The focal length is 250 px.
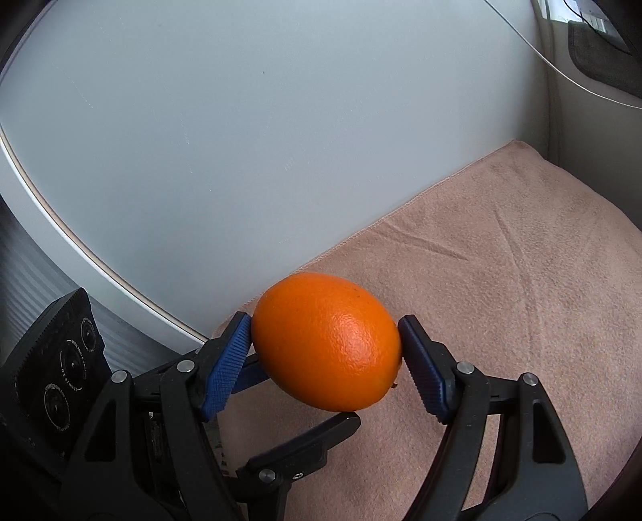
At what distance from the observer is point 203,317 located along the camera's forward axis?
23.3 cm

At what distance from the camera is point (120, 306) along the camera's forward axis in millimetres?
187

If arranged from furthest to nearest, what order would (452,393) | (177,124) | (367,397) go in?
(177,124), (367,397), (452,393)

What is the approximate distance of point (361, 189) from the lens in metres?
0.21

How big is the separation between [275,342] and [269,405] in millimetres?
113

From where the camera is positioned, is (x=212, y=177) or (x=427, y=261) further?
(x=427, y=261)

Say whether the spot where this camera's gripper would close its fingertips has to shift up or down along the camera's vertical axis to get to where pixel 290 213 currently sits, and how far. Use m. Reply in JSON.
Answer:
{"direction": "up", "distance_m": 0.069}

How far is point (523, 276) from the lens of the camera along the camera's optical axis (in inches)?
5.66

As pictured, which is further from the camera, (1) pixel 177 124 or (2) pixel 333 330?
(1) pixel 177 124

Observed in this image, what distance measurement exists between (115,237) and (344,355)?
0.20m

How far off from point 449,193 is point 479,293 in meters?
0.12

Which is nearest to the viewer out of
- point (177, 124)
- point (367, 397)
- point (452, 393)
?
point (452, 393)

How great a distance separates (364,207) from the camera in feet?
0.73

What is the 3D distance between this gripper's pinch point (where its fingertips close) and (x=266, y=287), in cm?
12.4

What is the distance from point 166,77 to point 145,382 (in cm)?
16.7

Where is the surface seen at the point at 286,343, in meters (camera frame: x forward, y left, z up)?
(0.089, 0.014, -0.035)

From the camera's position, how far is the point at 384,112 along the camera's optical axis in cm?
17.2

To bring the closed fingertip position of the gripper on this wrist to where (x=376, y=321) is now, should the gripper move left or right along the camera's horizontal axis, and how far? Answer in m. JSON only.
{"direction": "right", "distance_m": 0.020}

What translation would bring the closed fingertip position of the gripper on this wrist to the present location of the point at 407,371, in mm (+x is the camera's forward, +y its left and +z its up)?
(15, -55, -43)

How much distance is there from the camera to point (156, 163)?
0.442 ft

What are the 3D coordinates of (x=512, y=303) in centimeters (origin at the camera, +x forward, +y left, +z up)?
(13.7, -13.8, -3.6)

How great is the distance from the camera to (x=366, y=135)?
0.592ft

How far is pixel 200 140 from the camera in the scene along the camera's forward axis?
139 mm

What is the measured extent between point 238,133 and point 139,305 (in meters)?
0.19

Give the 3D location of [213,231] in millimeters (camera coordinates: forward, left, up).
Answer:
(183, 87, 18)

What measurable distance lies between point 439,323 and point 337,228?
122 mm

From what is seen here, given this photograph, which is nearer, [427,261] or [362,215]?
[427,261]
